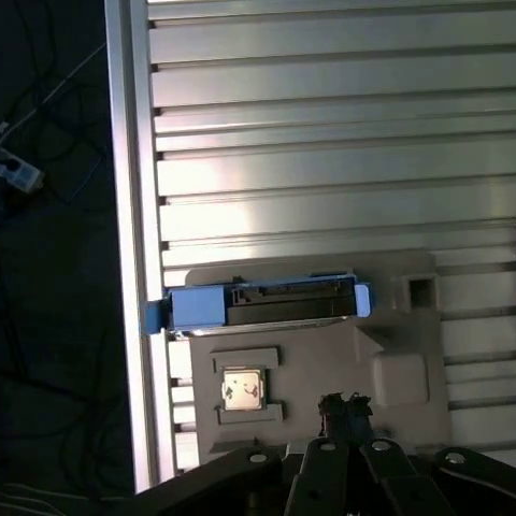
**Question:** How much jaw opening does the small square processor chip located at (243,390) require (cm)? Reply in plain English.
**Answer:** My estimate is 3.4 cm.

**Question:** distance camera the ribbed metal worktop located at (345,129)
I need it in cm. Reply in plain English.
**Answer:** It's 37.9 cm away.

**Question:** Do you think the grey moulded holder located at (399,356) or the small square processor chip located at (243,390) is closer to the camera? Reply in plain English.
**Answer:** The grey moulded holder.

**Question:** What's the depth of the disk located at (260,304) in this frame (cm)? Reply in plain English.
**Answer:** Maybe 21.8 cm.

